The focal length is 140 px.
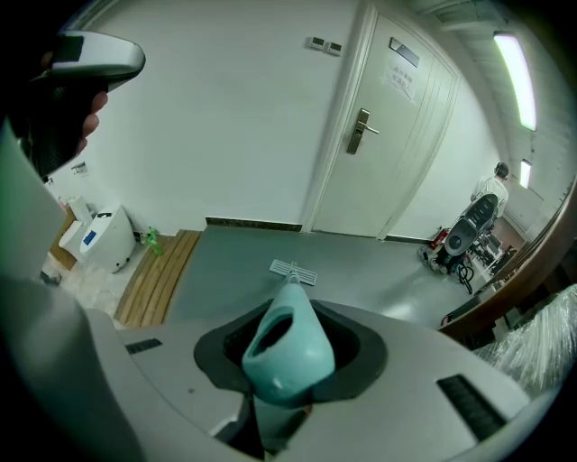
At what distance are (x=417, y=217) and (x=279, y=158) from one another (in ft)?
6.572

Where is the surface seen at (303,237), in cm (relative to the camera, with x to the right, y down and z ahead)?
(12.9, 5.5, 145.4)

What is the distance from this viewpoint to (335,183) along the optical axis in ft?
3.887

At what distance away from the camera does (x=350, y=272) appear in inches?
48.73

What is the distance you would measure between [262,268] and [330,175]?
3.251 feet

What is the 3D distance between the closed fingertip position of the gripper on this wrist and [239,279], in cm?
100.8

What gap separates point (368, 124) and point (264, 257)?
1.415m

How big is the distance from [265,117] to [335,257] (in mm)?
1356

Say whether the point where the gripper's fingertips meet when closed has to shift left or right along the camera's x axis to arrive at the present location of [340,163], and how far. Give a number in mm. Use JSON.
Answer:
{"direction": "right", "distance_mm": 426}

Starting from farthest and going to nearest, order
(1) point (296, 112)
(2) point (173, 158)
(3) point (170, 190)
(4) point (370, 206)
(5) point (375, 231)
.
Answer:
(5) point (375, 231) > (4) point (370, 206) > (3) point (170, 190) > (2) point (173, 158) > (1) point (296, 112)

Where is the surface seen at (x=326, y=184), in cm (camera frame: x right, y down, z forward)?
(32.3, -44.0, 118.4)

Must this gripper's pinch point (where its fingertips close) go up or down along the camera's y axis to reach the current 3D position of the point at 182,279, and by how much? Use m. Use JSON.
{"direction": "down", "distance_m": 0.308}

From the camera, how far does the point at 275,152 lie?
0.960 metres

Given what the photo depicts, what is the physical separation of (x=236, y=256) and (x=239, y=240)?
0.187 metres

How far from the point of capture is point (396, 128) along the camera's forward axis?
0.828 m

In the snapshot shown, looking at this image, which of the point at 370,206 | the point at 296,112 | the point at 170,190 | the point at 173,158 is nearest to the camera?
the point at 296,112

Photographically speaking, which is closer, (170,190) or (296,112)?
(296,112)

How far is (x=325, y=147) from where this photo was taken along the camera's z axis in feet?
3.126

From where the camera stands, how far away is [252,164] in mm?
1001

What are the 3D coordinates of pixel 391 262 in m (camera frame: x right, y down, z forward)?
(1.240, 0.364, 1.445)

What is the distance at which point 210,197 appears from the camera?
1.138 meters

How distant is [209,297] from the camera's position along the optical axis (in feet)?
2.710

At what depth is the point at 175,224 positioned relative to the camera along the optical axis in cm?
128.2

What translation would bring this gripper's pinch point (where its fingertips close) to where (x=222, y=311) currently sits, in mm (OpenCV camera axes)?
(-454, 475, 672)

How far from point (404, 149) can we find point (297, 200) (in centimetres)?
116.6

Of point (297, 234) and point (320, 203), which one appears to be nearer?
point (320, 203)

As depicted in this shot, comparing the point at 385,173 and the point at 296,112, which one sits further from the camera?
the point at 385,173
